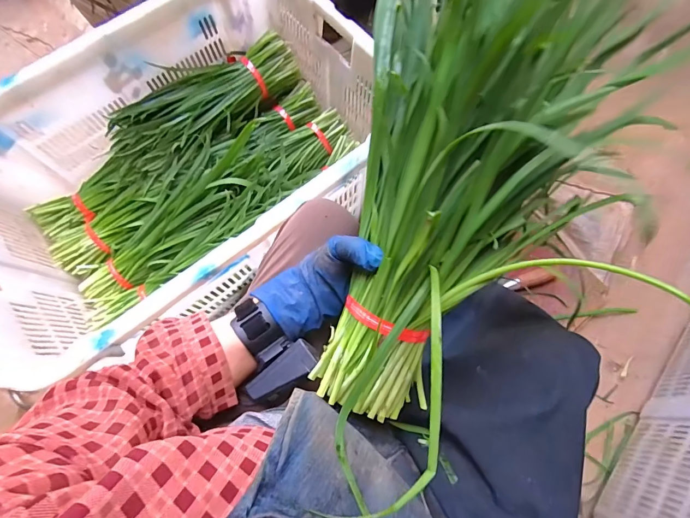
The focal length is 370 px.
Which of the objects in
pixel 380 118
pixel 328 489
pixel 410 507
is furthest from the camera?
pixel 380 118

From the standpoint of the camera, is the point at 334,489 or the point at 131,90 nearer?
the point at 334,489

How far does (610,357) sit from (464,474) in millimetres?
661

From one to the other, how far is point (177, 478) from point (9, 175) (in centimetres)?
76.2

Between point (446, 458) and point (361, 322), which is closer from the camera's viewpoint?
point (361, 322)

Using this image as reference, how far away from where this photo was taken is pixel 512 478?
1.083 feet

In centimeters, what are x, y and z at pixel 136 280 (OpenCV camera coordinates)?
(-39.0, 4.0, 69.6)

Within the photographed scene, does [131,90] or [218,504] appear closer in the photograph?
[218,504]

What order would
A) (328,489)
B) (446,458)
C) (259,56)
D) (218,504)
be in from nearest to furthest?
(218,504) → (328,489) → (446,458) → (259,56)

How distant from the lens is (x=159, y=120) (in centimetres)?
71.9

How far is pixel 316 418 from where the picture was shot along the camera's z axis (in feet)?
0.958

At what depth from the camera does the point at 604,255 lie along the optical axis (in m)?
0.855

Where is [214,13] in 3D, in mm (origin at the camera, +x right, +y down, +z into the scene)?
(-250, -468, 710)

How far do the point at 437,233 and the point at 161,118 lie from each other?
65.8 centimetres

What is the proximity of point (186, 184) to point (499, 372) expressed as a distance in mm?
600

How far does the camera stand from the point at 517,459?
334 millimetres

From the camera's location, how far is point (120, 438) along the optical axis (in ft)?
0.752

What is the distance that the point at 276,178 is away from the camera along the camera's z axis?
693 millimetres

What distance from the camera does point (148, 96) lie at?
739 mm

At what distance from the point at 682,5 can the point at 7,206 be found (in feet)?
6.512

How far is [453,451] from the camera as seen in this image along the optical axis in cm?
35.1

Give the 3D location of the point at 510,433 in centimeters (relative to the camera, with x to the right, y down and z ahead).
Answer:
(15.1, 15.9, 34.0)

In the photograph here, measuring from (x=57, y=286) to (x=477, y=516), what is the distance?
0.725 metres
